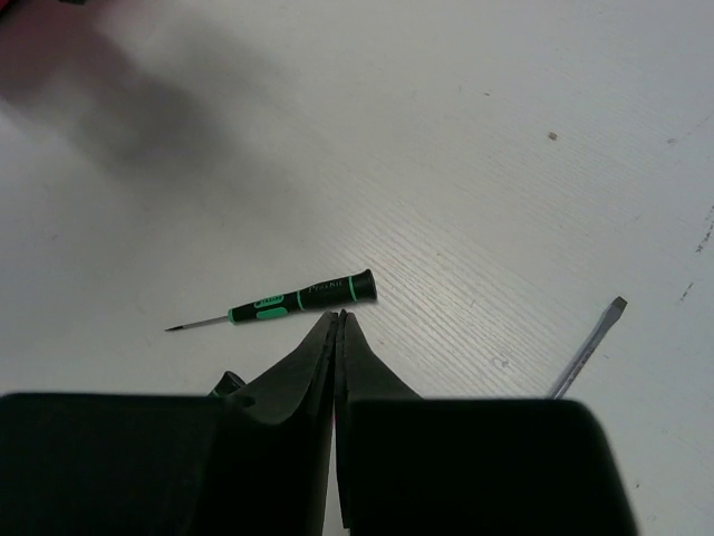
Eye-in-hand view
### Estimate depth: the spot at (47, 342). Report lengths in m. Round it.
About 0.31 metres from the camera.

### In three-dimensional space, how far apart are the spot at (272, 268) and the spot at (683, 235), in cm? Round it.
roughly 26 centimetres

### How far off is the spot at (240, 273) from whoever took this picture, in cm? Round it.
Approximately 30 centimetres.

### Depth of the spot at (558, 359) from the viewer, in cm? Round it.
26 centimetres, roughly.

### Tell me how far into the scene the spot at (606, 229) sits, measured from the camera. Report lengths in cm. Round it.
Maybe 27 centimetres.

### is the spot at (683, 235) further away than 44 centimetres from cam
No.

